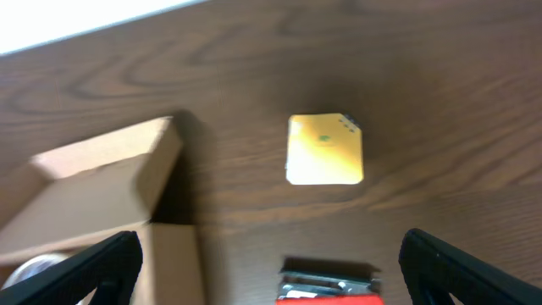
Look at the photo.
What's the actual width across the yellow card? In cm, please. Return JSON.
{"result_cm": 8.1}
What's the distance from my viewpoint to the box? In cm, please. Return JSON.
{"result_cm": 30.8}
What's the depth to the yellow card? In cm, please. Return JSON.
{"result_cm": 30.8}
